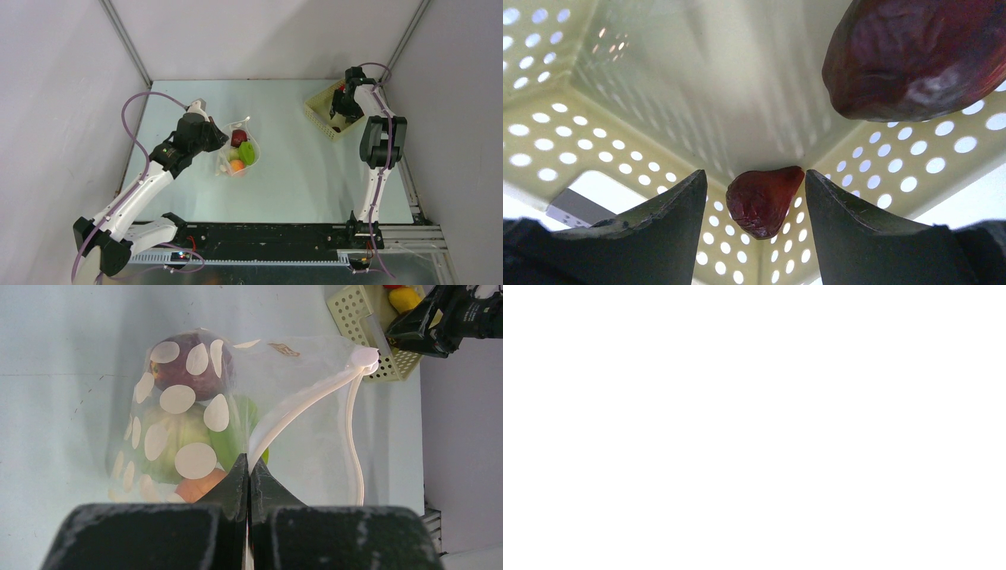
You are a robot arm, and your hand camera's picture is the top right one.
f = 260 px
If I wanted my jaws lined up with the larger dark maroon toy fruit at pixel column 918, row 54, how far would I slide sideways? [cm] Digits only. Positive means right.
6.3
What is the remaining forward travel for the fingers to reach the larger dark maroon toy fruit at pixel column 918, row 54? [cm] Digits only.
0.7
